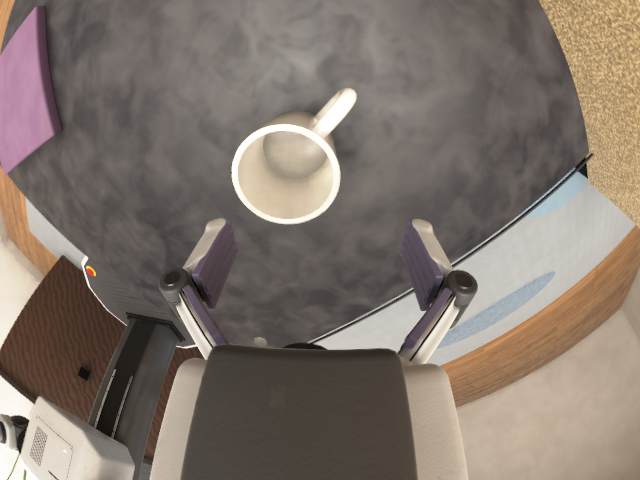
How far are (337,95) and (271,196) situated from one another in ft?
0.308

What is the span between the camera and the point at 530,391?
2.169 m

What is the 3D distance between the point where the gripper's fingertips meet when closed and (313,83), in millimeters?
136

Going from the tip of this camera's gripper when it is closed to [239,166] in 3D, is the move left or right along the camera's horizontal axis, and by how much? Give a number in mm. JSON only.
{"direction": "left", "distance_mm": 53}

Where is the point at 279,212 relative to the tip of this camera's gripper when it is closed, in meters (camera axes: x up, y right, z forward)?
(0.018, -0.029, 0.045)

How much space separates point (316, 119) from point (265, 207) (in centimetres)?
8.1

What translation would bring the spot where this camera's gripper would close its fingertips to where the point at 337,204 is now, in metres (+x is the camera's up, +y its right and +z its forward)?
(0.034, 0.019, 0.117)

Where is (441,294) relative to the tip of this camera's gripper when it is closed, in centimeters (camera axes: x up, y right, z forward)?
(-2.3, 4.8, -5.0)

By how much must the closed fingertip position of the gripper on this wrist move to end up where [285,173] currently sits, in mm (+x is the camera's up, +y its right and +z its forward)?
(60, -32, 90)

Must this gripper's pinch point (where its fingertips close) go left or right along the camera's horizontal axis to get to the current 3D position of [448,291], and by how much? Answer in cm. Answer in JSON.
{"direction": "right", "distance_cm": 5.1}

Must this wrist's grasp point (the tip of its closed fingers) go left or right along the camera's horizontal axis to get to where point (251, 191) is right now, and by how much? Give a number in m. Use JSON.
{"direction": "left", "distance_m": 0.050}

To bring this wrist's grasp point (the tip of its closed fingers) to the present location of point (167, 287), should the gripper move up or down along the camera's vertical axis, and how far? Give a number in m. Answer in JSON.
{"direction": "down", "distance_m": 0.022}

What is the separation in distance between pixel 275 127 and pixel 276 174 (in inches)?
3.47

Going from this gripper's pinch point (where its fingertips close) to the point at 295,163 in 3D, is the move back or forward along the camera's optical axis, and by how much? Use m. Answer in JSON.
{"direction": "forward", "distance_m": 0.084}

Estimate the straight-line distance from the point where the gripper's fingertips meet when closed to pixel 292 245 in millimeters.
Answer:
156

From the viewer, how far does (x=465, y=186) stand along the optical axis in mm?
233

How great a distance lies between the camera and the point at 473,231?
27.0cm

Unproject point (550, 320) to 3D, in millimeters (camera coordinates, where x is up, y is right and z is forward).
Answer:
(-657, 1881, 1317)

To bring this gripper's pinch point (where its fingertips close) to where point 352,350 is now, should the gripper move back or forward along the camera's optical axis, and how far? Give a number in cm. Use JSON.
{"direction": "back", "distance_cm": 10.1}

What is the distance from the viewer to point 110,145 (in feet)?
0.661
